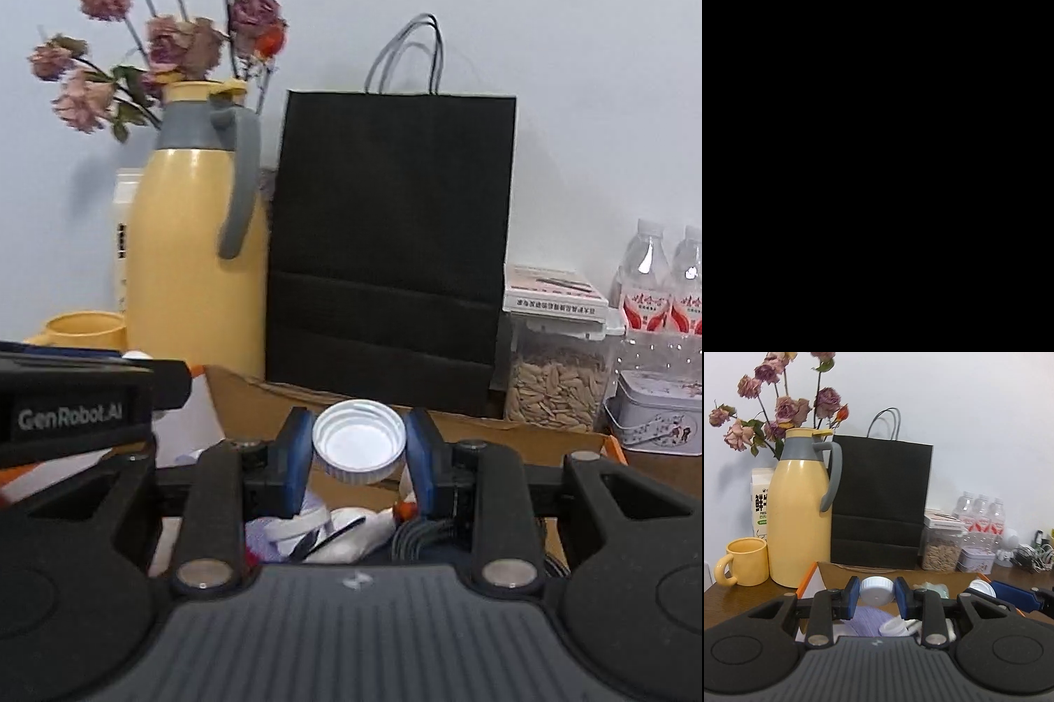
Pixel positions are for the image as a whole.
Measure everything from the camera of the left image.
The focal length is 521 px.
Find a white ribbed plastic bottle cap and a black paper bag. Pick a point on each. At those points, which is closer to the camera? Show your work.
White ribbed plastic bottle cap: pixel (359, 442), depth: about 12.4 cm
Black paper bag: pixel (394, 241), depth: about 52.7 cm
Depths: 12.4 < 52.7
Answer: white ribbed plastic bottle cap
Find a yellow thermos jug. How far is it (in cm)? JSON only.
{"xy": [195, 248], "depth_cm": 42.9}
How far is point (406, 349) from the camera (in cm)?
53.4
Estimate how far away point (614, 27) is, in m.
0.509
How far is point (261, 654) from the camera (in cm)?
4.2
